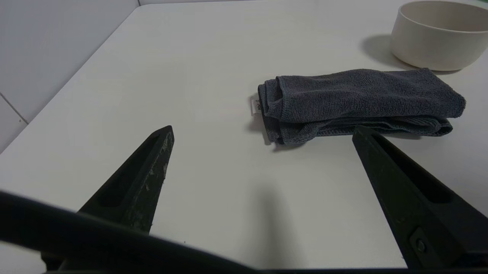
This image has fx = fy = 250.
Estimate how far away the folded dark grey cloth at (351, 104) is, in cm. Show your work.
True size: about 21.4 cm
Edge pixels: (261, 110), (465, 98)
Size in pixels = sqrt((465 - 261)^2 + (110 - 98)^2) = 204 px
Distance from the camera = focal length * true size / size in pixels = 250 * 21.4 / 204 = 26.2 cm
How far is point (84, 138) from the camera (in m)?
0.306
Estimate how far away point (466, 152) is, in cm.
26.1
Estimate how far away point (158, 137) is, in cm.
11.8
